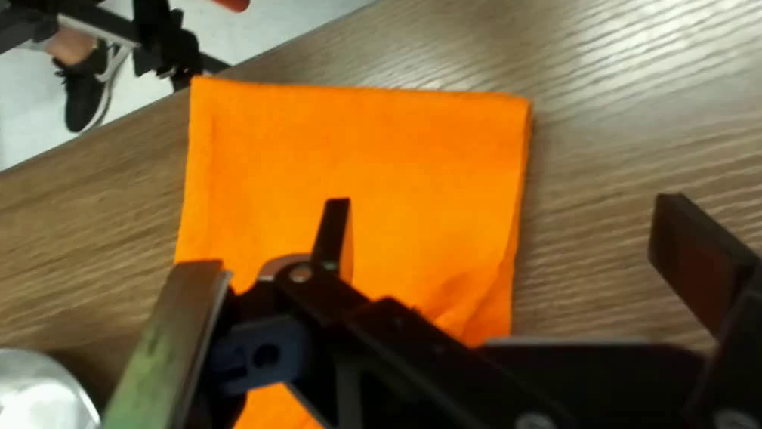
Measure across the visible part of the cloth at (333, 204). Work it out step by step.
Physical span ~ 14.5 cm
Edge pixels: (185, 191), (518, 222)
Apparent span = sqrt((518 - 185)**2 + (222 - 191)**2) = 334 px
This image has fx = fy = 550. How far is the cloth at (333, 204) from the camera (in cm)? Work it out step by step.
Depth = focal length * physical span / apparent span = 550 * 14.5 / 334 = 23.9 cm
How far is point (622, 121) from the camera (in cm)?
20.7
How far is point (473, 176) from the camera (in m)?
0.216
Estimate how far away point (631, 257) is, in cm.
20.2
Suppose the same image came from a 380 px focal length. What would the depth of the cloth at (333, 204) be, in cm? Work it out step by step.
Depth = focal length * physical span / apparent span = 380 * 14.5 / 334 = 16.5 cm
